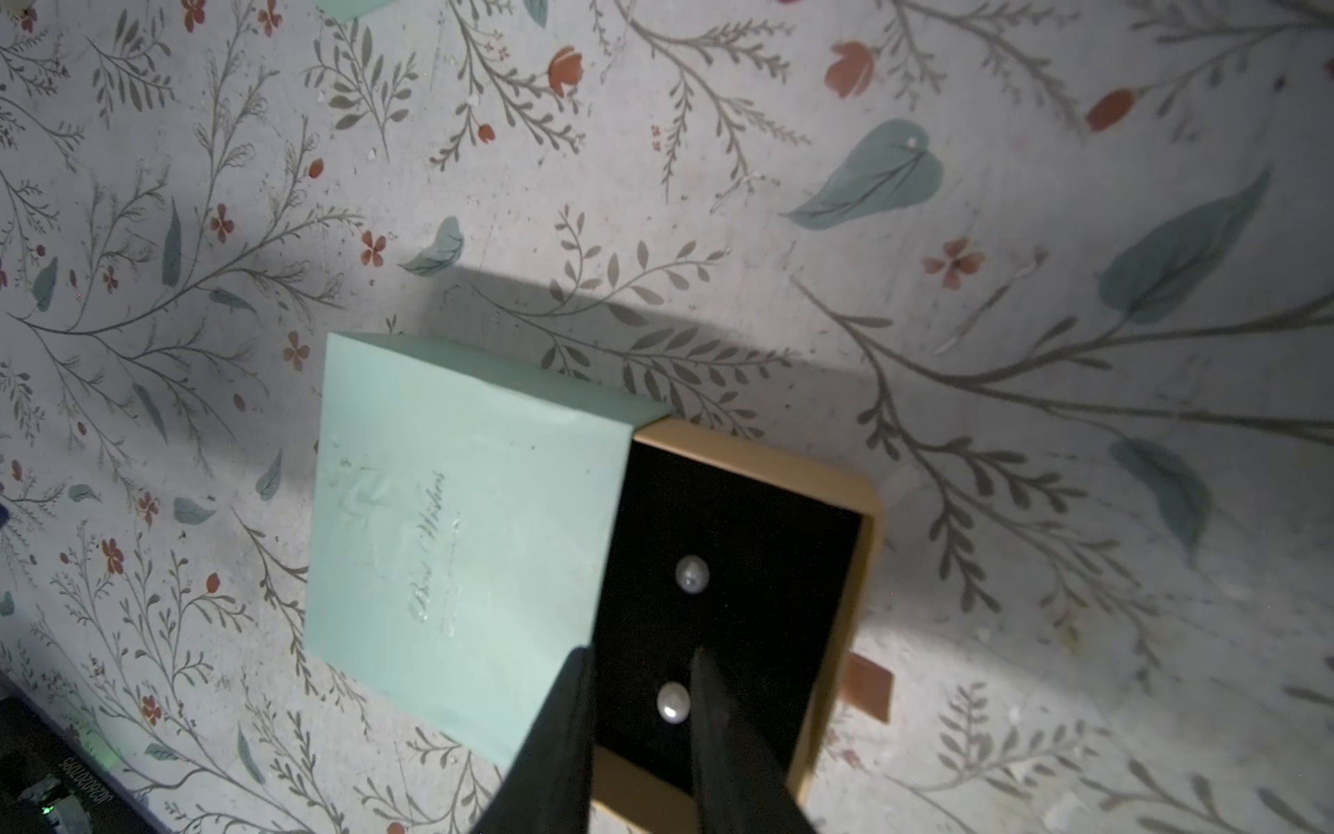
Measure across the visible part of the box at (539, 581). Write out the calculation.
Physical size ≈ 13.8 cm
Edge pixels: (314, 513), (841, 672)
Apparent size = sqrt((841 - 314)^2 + (672 - 513)^2) = 550 px
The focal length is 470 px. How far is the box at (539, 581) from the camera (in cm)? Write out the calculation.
Depth = focal length * physical size / apparent size = 470 * 13.8 / 550 = 11.8 cm
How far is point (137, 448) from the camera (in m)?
0.226
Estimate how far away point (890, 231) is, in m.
0.111
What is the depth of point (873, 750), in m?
0.123
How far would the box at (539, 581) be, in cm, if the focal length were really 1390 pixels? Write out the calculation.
Depth = focal length * physical size / apparent size = 1390 * 13.8 / 550 = 34.9 cm
